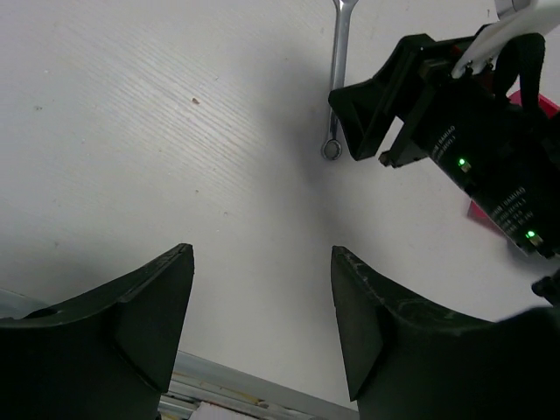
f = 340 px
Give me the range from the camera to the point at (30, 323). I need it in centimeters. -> 6.2 centimeters
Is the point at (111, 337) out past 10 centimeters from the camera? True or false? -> false
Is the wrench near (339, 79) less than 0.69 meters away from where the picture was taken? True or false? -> true
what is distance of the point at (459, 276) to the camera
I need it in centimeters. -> 46.2 centimeters
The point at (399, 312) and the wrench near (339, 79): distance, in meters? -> 0.328 meters
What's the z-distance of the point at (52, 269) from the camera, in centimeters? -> 27.1 centimeters
